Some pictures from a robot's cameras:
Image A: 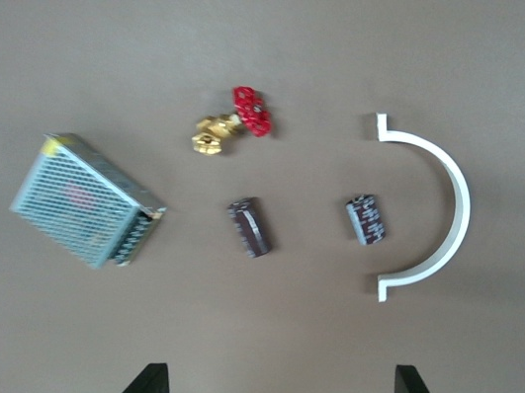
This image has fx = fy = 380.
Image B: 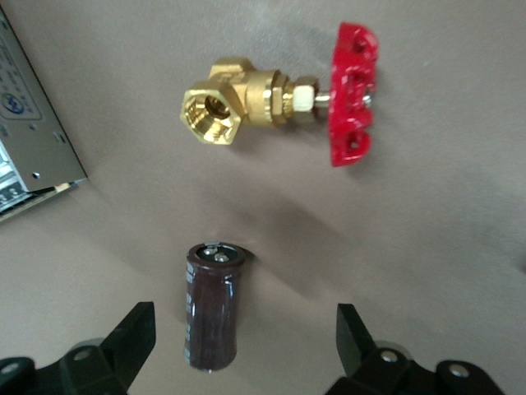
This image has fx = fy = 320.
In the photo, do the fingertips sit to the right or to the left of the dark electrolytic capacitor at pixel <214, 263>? right
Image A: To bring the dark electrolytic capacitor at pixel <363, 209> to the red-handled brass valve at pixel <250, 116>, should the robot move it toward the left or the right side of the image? left
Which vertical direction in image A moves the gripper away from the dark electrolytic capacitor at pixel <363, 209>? down
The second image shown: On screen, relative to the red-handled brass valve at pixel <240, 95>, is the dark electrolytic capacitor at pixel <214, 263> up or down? down
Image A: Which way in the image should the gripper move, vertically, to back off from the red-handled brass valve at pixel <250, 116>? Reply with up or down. down
